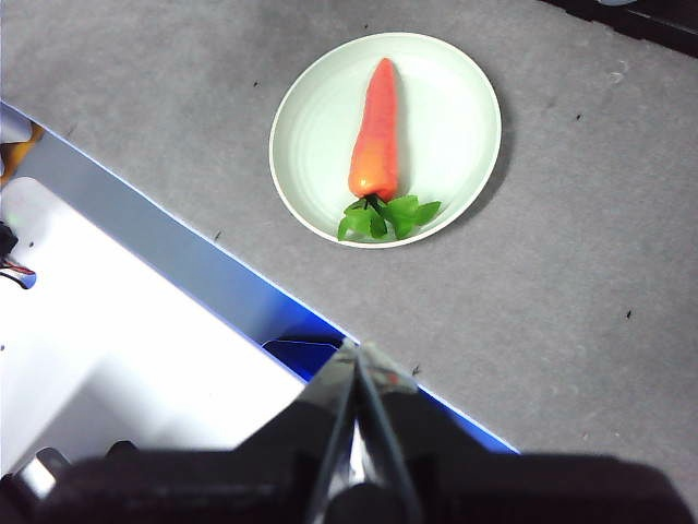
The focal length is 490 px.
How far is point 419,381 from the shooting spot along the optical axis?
0.382 meters

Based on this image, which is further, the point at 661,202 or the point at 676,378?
the point at 661,202

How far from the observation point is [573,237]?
0.382 metres

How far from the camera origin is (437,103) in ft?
1.428

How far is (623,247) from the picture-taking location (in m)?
0.371

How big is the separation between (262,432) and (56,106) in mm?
585

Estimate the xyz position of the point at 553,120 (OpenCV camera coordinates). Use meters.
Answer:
(0.162, -0.116, 0.409)

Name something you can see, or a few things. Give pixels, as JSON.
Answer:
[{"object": "blue strip", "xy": [197, 257]}]

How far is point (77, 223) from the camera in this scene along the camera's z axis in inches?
21.21

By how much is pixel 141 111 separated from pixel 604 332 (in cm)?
47.8

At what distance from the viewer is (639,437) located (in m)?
0.339

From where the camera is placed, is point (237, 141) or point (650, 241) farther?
point (237, 141)

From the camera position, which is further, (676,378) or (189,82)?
(189,82)

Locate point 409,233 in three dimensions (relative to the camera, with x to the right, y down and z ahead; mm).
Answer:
(43, -23, 408)

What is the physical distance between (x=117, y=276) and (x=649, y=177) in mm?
504

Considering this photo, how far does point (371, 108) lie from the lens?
0.421 meters

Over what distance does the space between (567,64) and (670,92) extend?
8.2cm

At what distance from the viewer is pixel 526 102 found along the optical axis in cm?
42.0
